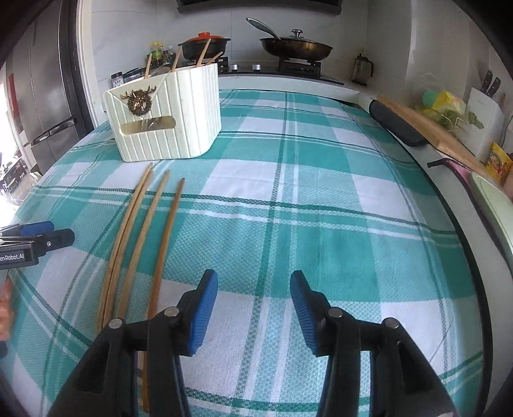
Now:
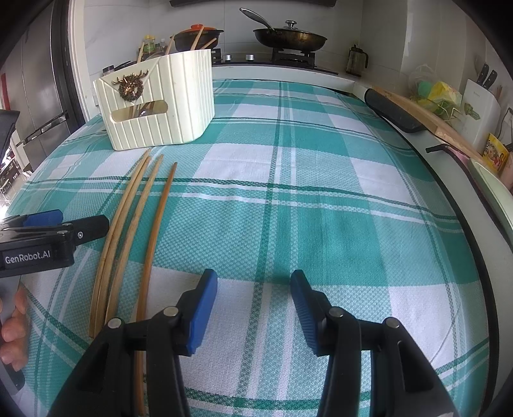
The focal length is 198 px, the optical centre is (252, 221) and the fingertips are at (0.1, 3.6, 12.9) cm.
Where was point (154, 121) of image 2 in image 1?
[162, 136]
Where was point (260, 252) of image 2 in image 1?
[260, 269]
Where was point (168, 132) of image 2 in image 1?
[176, 147]
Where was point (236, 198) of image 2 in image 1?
[240, 216]
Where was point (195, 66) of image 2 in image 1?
[202, 82]
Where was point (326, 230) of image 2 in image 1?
[324, 248]
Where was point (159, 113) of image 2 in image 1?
[167, 129]
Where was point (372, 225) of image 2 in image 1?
[368, 243]
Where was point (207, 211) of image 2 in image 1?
[213, 228]
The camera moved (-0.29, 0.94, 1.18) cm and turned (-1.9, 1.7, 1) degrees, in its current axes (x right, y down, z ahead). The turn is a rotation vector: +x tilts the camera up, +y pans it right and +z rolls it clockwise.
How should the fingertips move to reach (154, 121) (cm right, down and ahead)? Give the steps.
In image 1: (162, 136)
Lens distortion: too large to triangulate
Depth ≈ 20.8 cm
Right of the camera ≈ -12.7 cm
Down from the camera ≈ -12.9 cm
From the fingertips = (right, down, depth) - fingertips = (-12.7, -12.9, 20.8) - (0.1, 3.6, 12.9) = (-12.8, -16.5, 7.9) cm
Between the fingers? no
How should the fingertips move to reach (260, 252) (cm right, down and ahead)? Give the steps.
In image 1: (260, 269)
Lens distortion: small
Corrected for the turn = (260, 269) rotated by (1.9, -1.7, -1) degrees = (255, 262)
Disparity in y = 262 - 252 = 10 px
Pixels from centre = 262 - 221 = 41 px
Depth = (focal length * move down - pixels from centre * move ahead) / disparity = (198 * 0.94 - 41 * 1.18) / 10 = (186.12 - 48.38) / 10 = 137.74 / 10 = 13.8 cm
Right of the camera = (x - centre x) * depth / focal length = (260 - 252) * 13.8 / 198 = 0.6 cm
Down from the camera = (y - centre y) * depth / focal length = (252 - 221) * 13.8 / 198 = 2.2 cm
From the fingertips = (right, down, depth) - fingertips = (0.6, 2.2, 13.8) - (0.1, 3.6, 12.9) = (0.5, -1.4, 0.9) cm
Between the fingers? maybe
